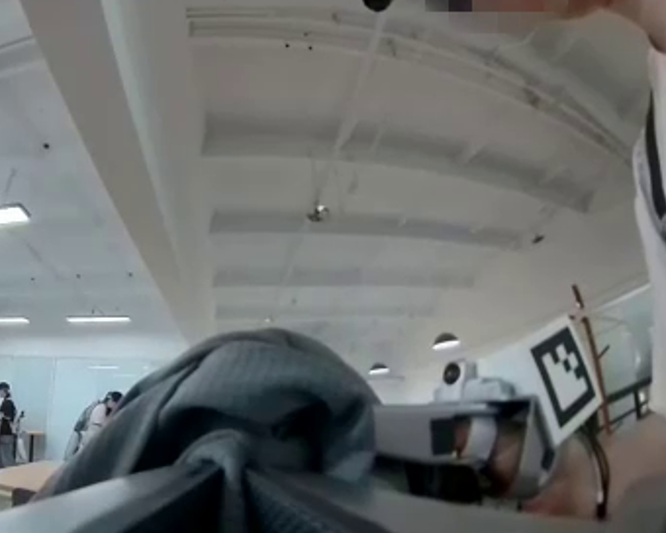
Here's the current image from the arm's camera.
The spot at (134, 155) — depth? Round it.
93 cm.
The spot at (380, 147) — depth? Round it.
320 cm.
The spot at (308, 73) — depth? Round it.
224 cm.
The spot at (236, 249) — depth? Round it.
427 cm.
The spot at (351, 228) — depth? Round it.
423 cm.
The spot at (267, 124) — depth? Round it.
264 cm.
